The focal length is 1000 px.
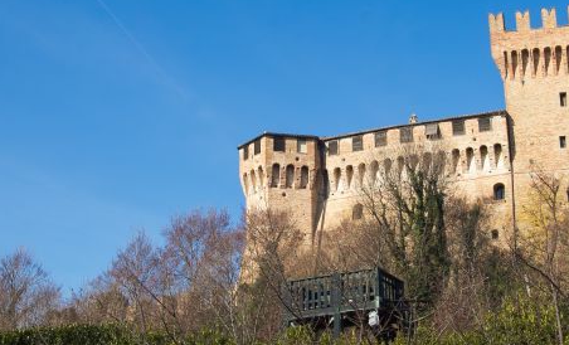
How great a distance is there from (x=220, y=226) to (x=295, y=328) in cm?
3523

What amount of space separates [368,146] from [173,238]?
12090mm

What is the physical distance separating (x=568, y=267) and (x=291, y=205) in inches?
809

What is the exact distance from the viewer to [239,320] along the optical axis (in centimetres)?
1770

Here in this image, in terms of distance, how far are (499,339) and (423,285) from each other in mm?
11819

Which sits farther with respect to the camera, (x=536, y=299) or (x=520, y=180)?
(x=520, y=180)

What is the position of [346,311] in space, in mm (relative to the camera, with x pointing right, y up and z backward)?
(1391, -3097, -22347)

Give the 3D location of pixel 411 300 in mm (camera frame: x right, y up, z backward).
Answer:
(2195, -2214, -17356)

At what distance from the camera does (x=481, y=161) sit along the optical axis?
52913mm

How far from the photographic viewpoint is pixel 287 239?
54.1 m

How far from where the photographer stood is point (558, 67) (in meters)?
52.3

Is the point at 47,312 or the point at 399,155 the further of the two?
the point at 399,155

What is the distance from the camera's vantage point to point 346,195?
56.6 meters

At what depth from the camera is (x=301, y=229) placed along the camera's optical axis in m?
56.5

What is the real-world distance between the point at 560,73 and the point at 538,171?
554 cm

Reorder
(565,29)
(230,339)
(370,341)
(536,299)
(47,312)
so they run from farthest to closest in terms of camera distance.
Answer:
(565,29) > (47,312) > (536,299) > (230,339) > (370,341)

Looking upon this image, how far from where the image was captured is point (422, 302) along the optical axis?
88.6 ft

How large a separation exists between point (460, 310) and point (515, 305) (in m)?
1.77

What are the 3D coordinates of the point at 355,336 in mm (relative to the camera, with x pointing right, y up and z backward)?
(1379, -3178, -19426)

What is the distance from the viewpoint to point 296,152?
5787 centimetres

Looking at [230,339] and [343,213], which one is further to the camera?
[343,213]

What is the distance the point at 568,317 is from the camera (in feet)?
75.2

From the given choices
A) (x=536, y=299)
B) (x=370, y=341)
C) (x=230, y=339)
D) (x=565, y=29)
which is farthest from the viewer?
(x=565, y=29)
